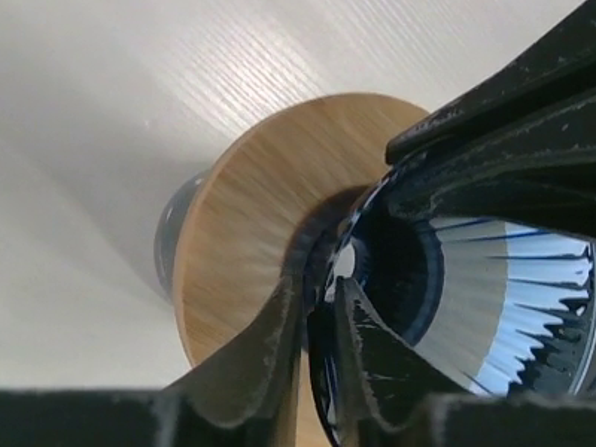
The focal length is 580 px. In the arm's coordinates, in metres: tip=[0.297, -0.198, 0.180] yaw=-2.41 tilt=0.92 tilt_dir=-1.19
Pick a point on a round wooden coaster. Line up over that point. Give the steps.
Round wooden coaster: pixel (322, 146)
Where the gripper would land: (276, 273)
Error right in the image ~ 0.016 m
Error up in the image ~ 0.040 m
Image right, in the arm's axes = (cos(yaw), sin(yaw)) = (cos(-2.41), sin(-2.41)) = (-0.744, -0.668)
Image up, in the arm's axes = (-sin(yaw), cos(yaw)) = (0.668, -0.744)
Move = error right * image right + error up * image up = 0.016 * (-0.744, -0.668) + 0.040 * (0.668, -0.744) = (0.015, -0.040) m
Target = tip + move = (0.297, -0.198) + (0.015, -0.040) = (0.312, -0.238) m
Distance to move = sqrt(0.015**2 + (-0.040)**2) = 0.043 m
Lined up already (within 0.02 m)? 0.043 >= 0.02, so no
